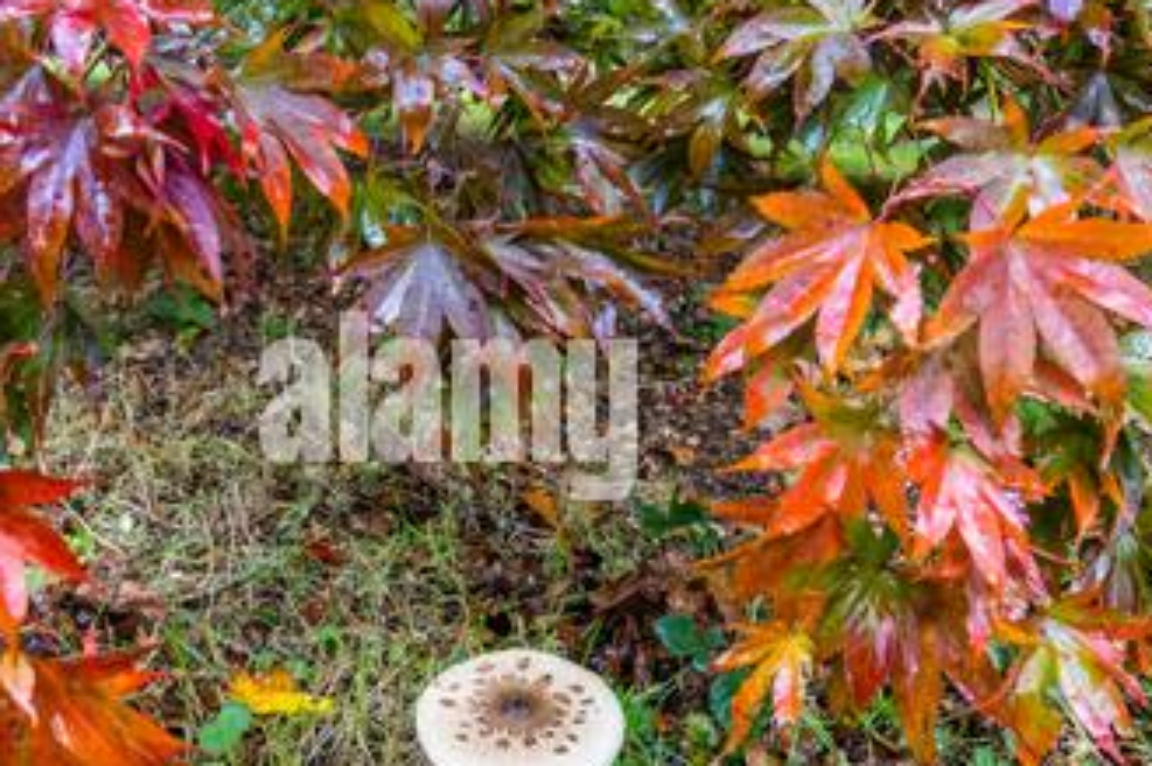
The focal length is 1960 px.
[request] From the camera, how far is the mushroom cap at x=519, y=725, in metres? Tell me briefly.
[reply] It's roughly 1.23 metres from the lens.
